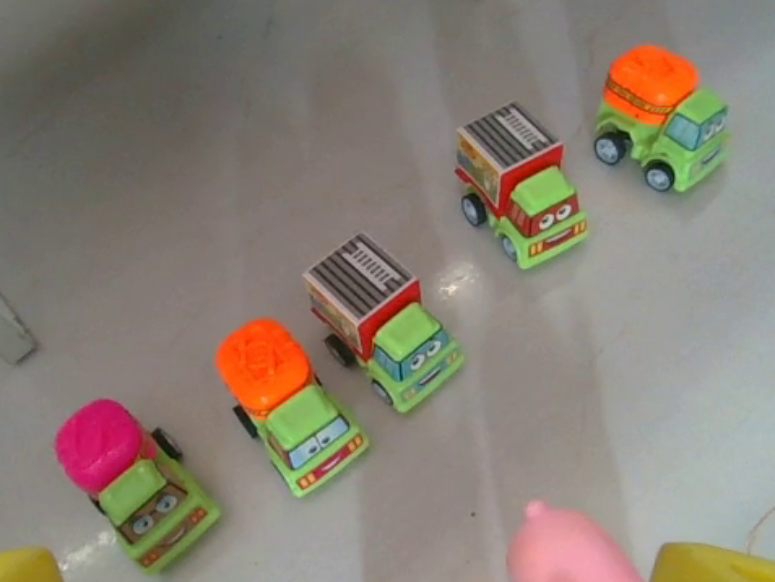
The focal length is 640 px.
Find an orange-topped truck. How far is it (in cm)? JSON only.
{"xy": [662, 121], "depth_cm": 23.2}
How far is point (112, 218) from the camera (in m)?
0.289
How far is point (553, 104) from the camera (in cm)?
27.9
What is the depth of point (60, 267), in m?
0.279
